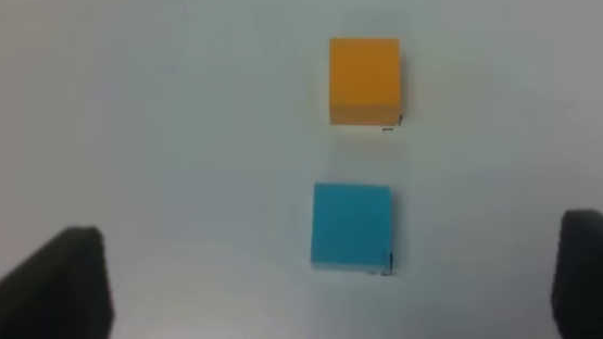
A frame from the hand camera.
> Compute the distance along the gripper's forward axis from the finger tips to the blue cube located at column 351, row 226. Answer in cm. Use a full sentence.
The along-axis distance from the fingertips to the blue cube located at column 351, row 226 works out to 18.4 centimeters.
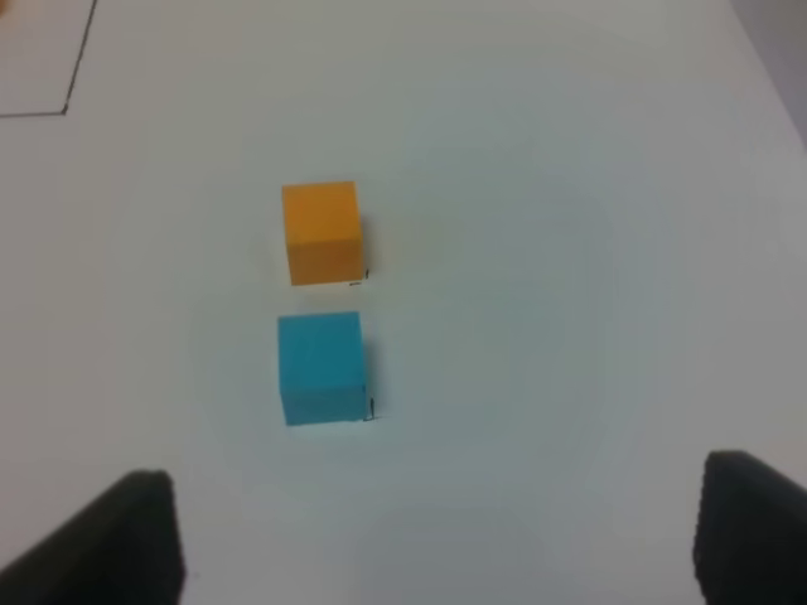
> Compute the distance along the gripper's forward axis from the finger tips to the blue cube located at column 324, row 366. Answer in cm. Use a full sentence.
The along-axis distance from the fingertips to the blue cube located at column 324, row 366 works out to 21.9 centimeters.
